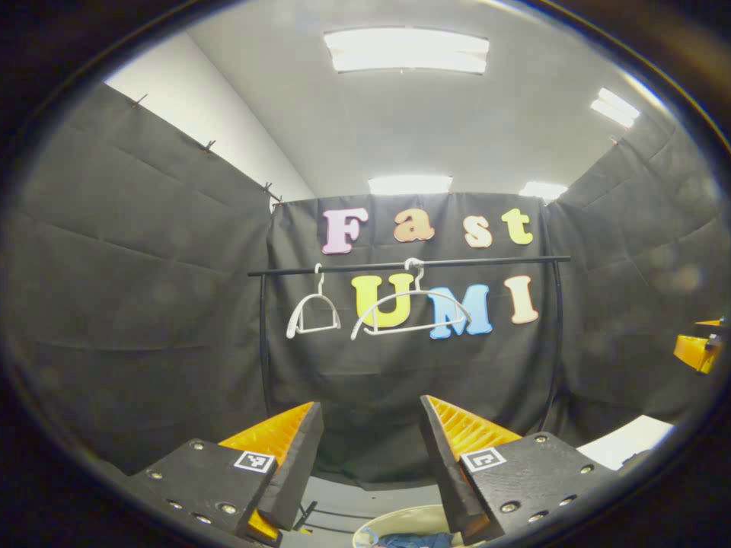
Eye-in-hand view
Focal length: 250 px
Query: What's the depth to the surface at [276, 130]?
Result: About 2.30 meters
Query: Which one is farther, camera-wise: the surface at [412, 184] or the surface at [370, 196]?
Result: The surface at [412, 184]
Query: Estimate depth: the surface at [413, 233].
Result: About 1.44 meters
Query: How far away from the viewer does the surface at [555, 167] sit?
Result: About 2.11 meters
Query: Camera distance of the surface at [262, 197]?
Result: About 1.57 meters
